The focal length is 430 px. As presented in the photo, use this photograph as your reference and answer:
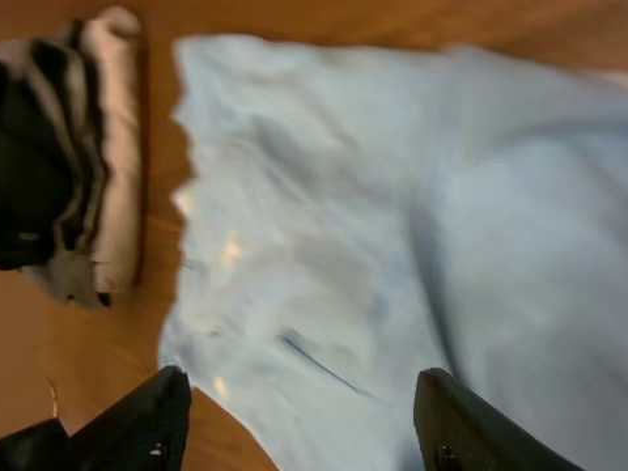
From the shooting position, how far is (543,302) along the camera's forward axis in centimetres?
15.7

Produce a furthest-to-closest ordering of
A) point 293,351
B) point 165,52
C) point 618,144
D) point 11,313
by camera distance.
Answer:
1. point 11,313
2. point 165,52
3. point 293,351
4. point 618,144

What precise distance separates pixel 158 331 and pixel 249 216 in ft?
0.699

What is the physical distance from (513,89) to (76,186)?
0.384 m

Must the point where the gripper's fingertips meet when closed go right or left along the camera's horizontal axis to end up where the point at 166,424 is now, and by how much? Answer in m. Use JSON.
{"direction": "left", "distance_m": 0.025}

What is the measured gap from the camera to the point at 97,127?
0.402m

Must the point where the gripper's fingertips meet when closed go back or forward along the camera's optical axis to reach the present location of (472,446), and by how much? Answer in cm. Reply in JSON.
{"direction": "back", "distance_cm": 2.9}

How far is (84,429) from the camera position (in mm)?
63

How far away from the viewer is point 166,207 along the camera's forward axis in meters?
0.380

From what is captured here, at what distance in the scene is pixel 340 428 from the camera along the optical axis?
228mm

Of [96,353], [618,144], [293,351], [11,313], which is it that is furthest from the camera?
[11,313]

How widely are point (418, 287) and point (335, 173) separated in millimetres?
75

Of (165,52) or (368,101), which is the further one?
(165,52)

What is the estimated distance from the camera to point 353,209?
0.220m

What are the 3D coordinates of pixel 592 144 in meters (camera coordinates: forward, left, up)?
(0.144, -0.093, 0.031)

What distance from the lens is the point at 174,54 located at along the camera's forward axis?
1.172 ft

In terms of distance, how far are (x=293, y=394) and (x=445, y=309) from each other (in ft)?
0.368

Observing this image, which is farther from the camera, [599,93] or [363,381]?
[363,381]

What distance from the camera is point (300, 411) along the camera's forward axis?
0.246 metres

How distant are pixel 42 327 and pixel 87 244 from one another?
484 millimetres

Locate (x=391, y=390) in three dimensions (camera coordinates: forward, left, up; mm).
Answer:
(206, -37, -75)

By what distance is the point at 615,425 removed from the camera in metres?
0.142

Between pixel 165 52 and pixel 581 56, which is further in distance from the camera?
pixel 165 52

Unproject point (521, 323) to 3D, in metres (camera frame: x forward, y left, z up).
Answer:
(0.163, -0.079, -0.034)

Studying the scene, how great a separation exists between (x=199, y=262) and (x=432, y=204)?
182 mm

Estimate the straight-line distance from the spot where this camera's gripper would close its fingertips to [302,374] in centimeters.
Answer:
15.6

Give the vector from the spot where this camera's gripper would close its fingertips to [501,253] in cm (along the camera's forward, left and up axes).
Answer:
(7.2, -7.6, 2.8)
